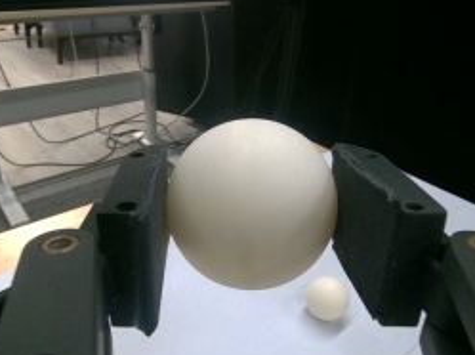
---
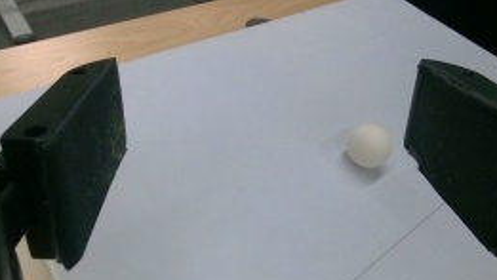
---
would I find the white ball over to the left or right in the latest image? Right.
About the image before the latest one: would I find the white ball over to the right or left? Right.
